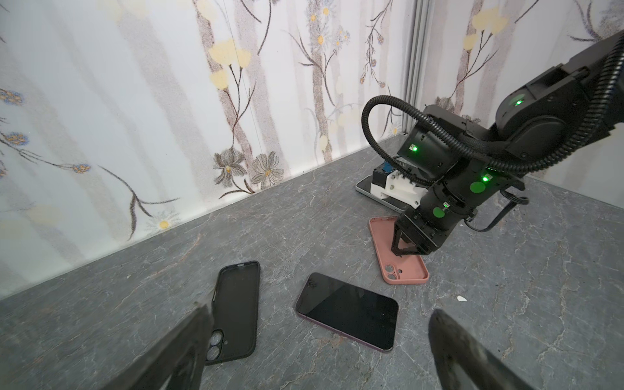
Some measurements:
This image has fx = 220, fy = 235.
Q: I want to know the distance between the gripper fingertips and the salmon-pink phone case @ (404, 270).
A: 32.7 cm
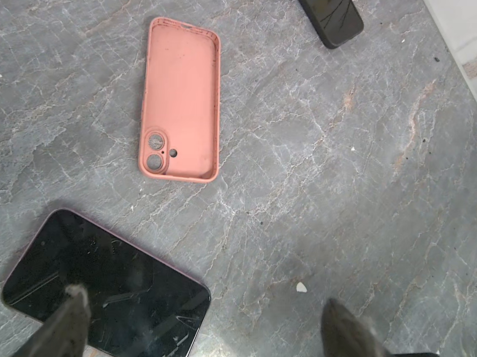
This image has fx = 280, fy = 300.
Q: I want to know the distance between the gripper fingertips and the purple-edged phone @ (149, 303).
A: 15.3 cm
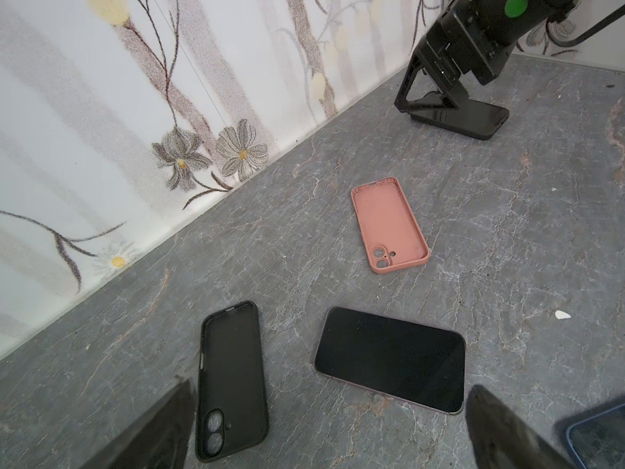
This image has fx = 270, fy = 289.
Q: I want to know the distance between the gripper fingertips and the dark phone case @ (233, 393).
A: 25.2 cm
